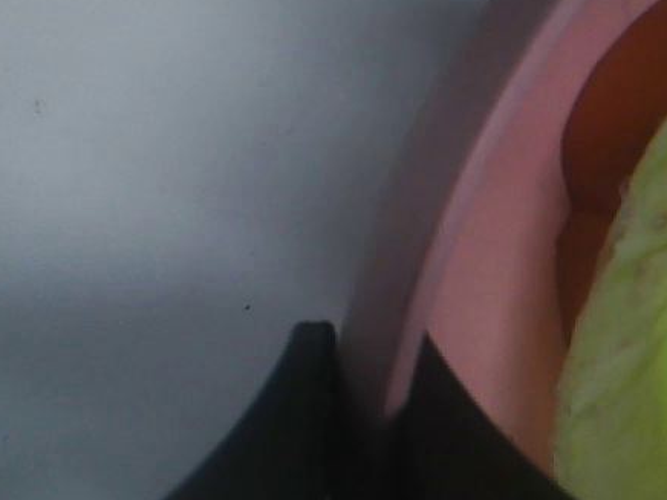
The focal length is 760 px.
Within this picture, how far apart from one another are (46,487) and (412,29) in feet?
0.590

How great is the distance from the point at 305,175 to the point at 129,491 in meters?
0.112

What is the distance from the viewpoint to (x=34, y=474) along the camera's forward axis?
22.9 centimetres

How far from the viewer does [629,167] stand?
0.122 m

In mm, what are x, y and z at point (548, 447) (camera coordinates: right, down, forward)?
(38, 34, 138)

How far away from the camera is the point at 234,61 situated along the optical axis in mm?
220

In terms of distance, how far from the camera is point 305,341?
0.357ft

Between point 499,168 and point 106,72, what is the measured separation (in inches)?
4.72

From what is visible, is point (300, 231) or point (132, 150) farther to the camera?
point (300, 231)

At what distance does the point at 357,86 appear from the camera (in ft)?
0.805

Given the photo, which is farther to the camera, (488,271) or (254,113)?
(254,113)

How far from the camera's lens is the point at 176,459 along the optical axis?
25.4 cm

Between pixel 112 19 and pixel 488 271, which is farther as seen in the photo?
pixel 112 19

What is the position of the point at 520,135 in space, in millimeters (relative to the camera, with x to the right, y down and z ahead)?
(32, -19, 128)

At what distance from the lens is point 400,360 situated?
9.2cm

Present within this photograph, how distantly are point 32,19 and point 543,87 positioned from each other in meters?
0.129

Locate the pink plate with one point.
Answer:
[507, 147]

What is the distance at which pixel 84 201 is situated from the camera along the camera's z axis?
8.26 inches
